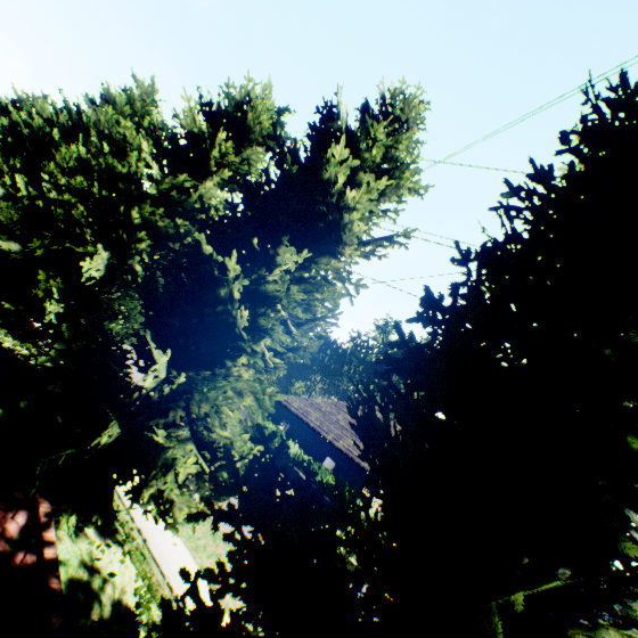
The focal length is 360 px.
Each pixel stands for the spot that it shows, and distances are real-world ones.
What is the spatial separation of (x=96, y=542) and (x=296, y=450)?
65.9 feet

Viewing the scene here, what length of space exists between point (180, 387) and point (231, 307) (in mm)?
1519

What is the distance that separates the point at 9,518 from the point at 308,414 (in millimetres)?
25071

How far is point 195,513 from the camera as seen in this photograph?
333 centimetres

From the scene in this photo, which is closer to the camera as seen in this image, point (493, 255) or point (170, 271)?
point (493, 255)

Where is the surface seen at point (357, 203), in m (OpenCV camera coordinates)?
(0.73, -2.16, 6.82)

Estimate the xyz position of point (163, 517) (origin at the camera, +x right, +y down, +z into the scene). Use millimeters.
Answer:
(-2626, 3373, 6226)

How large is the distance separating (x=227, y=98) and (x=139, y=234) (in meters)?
5.02

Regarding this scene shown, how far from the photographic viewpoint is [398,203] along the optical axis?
9.26m

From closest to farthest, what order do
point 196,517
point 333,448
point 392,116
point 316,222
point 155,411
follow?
1. point 196,517
2. point 155,411
3. point 316,222
4. point 392,116
5. point 333,448

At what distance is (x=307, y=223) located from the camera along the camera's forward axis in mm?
7246

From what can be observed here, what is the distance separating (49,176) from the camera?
13829mm

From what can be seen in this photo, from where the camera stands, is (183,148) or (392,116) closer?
(392,116)

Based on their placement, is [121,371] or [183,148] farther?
[183,148]

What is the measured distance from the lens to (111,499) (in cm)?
600

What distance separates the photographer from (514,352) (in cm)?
448

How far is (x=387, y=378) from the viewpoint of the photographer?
14.8 feet

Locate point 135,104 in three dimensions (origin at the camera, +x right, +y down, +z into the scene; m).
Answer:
(-9.13, -10.69, 18.45)

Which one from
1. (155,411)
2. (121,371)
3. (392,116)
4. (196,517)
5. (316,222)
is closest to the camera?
(196,517)

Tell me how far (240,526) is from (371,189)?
6030 millimetres

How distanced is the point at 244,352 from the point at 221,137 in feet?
24.8

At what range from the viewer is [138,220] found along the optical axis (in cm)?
985

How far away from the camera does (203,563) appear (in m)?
8.23
